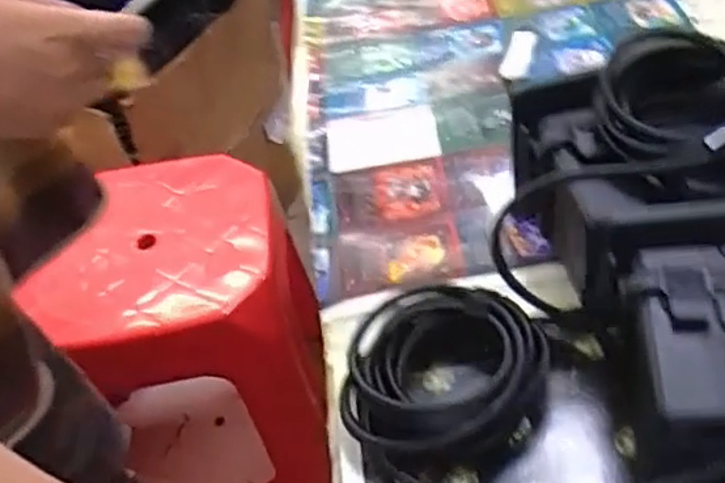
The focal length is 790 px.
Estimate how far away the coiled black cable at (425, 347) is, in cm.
48.9
